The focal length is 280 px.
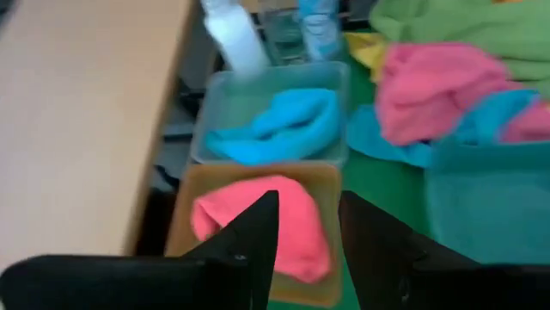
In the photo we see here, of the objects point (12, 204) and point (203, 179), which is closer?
point (203, 179)

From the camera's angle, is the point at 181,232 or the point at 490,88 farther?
the point at 181,232

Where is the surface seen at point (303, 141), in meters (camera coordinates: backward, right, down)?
(-0.434, 0.041, -0.025)

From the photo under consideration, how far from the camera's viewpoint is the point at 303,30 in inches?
18.49

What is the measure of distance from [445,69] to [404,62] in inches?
2.13

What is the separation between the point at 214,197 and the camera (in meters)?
0.450

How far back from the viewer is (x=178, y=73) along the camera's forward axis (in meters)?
0.677

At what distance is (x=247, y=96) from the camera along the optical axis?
0.567 metres

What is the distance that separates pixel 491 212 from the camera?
384 mm

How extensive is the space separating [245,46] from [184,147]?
0.784 feet

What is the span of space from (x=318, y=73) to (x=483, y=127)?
0.267m

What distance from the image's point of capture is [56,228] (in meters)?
0.554

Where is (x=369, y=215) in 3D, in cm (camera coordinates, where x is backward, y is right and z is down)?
(-8.2, 2.7, 1.7)

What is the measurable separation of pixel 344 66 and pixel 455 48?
0.162 metres

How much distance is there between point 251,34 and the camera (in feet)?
1.636

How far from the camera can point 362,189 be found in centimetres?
44.6

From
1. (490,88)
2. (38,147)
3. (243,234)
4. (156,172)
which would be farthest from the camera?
(38,147)

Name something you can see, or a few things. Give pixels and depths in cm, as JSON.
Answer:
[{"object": "pink towel", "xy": [297, 226], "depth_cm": 39.8}]
